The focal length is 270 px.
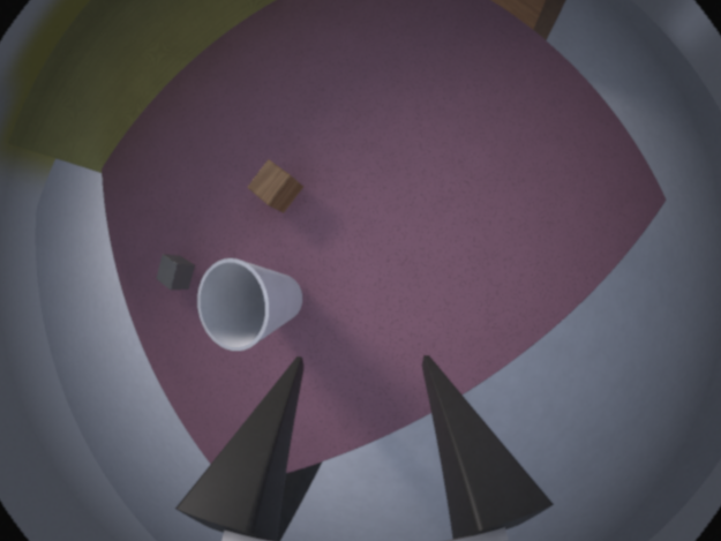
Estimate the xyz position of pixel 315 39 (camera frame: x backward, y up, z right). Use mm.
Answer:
(-295, 351, -69)

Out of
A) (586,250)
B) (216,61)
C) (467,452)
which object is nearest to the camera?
(467,452)

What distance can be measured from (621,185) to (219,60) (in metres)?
0.66

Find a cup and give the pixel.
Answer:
(243, 302)

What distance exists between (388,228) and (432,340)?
123 mm

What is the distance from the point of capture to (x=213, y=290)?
0.21m

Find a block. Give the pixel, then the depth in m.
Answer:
(175, 272), 0.279 m

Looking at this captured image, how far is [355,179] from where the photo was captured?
0.28m

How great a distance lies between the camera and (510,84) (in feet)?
0.81

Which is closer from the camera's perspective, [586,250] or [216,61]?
[586,250]

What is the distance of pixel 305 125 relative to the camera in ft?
0.95

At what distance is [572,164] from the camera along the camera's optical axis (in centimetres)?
23.3

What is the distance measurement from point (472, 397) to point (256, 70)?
1260 mm

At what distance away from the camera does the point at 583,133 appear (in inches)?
9.01

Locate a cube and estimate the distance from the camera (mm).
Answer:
(275, 187), 252 mm

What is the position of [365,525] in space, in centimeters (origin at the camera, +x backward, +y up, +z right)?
(-103.6, -146.7, 2.3)

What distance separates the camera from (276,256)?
290 mm

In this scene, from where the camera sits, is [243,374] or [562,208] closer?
[562,208]

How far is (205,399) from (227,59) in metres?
0.56

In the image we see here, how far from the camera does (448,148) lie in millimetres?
261
